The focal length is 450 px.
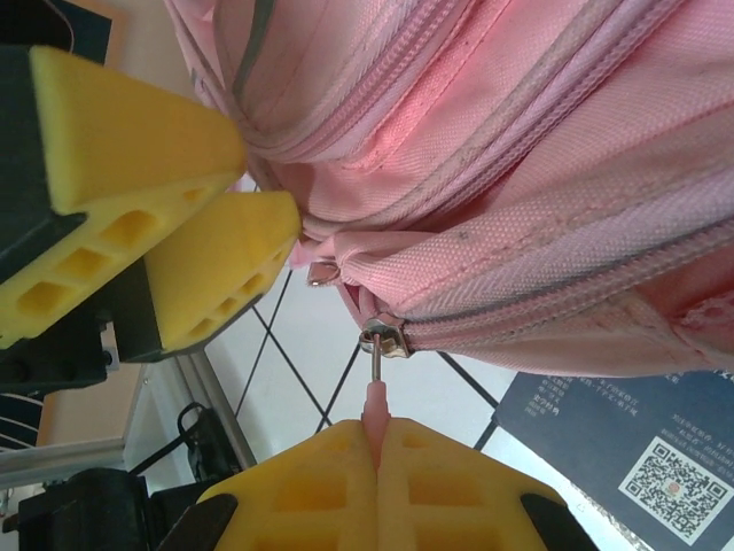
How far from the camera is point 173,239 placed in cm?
15.2

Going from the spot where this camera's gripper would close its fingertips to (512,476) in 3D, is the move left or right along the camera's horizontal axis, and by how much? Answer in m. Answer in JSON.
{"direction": "right", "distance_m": 0.020}

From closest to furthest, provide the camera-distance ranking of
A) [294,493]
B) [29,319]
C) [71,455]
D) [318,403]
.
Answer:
[294,493] → [29,319] → [318,403] → [71,455]

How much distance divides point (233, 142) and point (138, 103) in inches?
0.79

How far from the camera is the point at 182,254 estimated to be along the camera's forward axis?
15.1 centimetres

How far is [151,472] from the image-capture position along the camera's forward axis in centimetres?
56.9

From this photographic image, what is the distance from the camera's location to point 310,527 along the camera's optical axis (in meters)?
0.058

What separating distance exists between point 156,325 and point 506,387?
0.497 ft

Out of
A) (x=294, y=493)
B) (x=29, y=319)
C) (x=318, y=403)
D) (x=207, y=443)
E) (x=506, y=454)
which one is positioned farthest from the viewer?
(x=207, y=443)

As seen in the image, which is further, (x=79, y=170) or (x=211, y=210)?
(x=211, y=210)

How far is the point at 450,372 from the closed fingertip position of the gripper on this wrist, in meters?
0.148

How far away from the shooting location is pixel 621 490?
0.532 ft

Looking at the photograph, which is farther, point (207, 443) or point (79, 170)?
point (207, 443)

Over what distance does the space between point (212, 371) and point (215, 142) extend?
0.398 meters

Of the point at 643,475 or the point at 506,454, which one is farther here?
the point at 506,454

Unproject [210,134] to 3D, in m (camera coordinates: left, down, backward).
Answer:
(0.034, -0.032, -0.098)

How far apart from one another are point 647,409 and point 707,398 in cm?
1.8

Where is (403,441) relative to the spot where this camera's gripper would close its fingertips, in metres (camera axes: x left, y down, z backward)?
(-0.004, -0.006, 0.013)

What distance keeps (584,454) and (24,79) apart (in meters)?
0.197

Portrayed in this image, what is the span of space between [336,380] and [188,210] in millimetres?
223

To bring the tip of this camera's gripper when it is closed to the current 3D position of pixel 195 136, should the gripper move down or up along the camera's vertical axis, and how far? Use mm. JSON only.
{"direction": "up", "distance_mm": 65}

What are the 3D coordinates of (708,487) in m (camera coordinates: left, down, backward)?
(-0.110, 0.067, -0.145)

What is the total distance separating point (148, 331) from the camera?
150 mm

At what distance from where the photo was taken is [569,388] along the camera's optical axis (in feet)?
0.571

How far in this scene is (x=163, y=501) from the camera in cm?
35.4

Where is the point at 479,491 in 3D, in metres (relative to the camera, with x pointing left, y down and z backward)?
(-0.016, 0.030, -0.065)

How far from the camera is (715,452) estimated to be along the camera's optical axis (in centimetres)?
14.3
